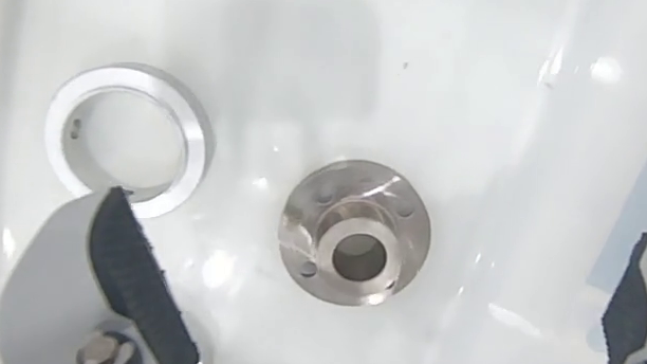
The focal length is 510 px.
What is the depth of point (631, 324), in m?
0.105
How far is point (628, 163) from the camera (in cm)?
19.9
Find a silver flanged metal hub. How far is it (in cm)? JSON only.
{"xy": [407, 225], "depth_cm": 19.0}
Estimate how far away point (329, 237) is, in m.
0.181
